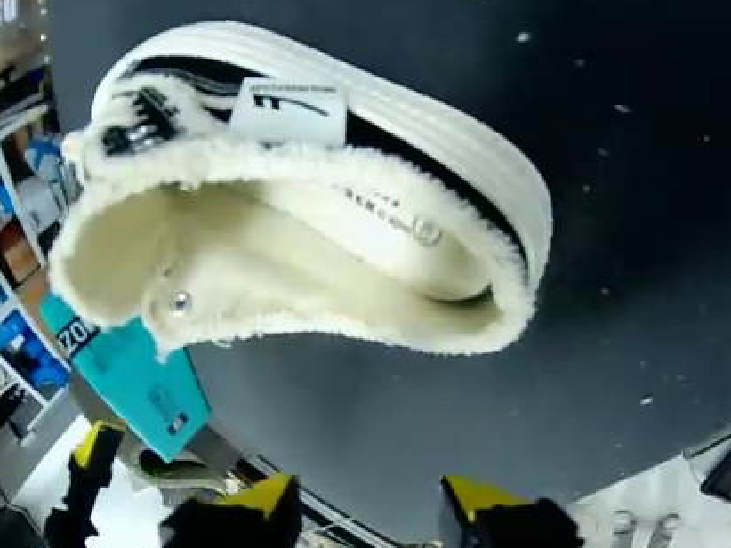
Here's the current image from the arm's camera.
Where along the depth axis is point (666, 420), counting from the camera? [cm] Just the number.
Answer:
13.6
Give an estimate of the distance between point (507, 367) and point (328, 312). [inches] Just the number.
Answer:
4.2
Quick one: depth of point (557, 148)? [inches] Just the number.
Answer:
4.5
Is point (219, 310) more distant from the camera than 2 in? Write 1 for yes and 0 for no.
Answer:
1
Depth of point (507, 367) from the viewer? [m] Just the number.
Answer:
0.184
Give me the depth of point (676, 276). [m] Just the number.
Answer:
0.106
